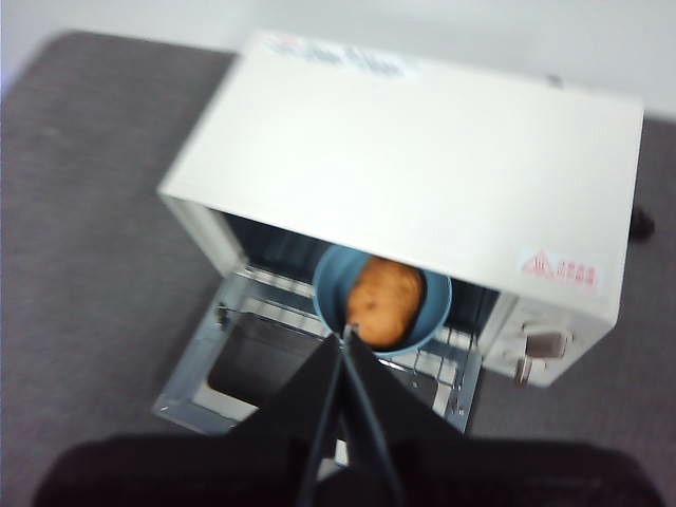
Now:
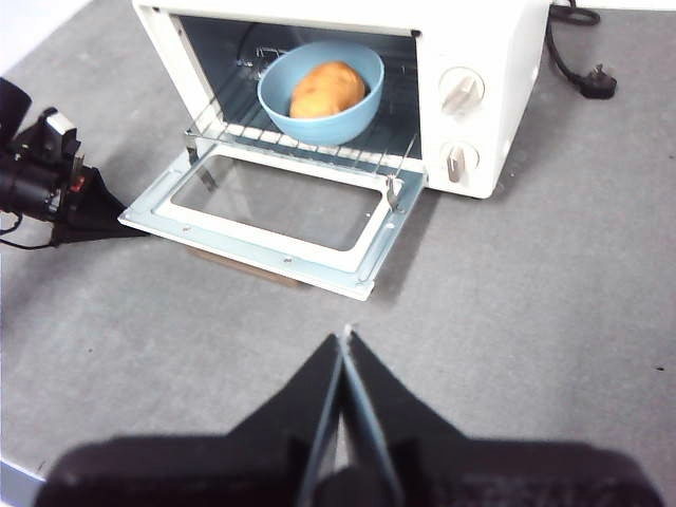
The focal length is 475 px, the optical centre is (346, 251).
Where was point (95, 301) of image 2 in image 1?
hidden
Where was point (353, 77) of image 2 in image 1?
[414, 285]
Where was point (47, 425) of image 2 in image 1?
out of view
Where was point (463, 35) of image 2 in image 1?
[562, 310]
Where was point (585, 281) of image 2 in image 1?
hidden
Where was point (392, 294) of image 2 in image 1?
hidden
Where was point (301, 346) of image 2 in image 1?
out of view
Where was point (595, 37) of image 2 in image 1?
hidden
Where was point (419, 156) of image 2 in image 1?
[473, 336]
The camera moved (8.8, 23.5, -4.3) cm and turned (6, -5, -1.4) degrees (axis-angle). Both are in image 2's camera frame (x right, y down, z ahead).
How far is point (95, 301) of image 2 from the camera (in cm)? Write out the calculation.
Same point in image 1: hidden, so can't triangulate
Depth by eye ~ 51.3 cm
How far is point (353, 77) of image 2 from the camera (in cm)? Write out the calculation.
Same point in image 1: (414, 285)
Lens distortion: small
Without the rotation = (414, 285) rotated by (-6, 5, 1.4) degrees = (457, 339)
Parallax in y = 339 - 77 = 262 px
Pixels from centre = 339 - 251 = 88 px
Depth = (focal length * move down - pixels from centre * move ahead) / parallax = (475 * 23.5 - 88 * (-4.3)) / 262 = (11162.5 - (-378.4)) / 262 = 11540.9 / 262 = 44.0 cm
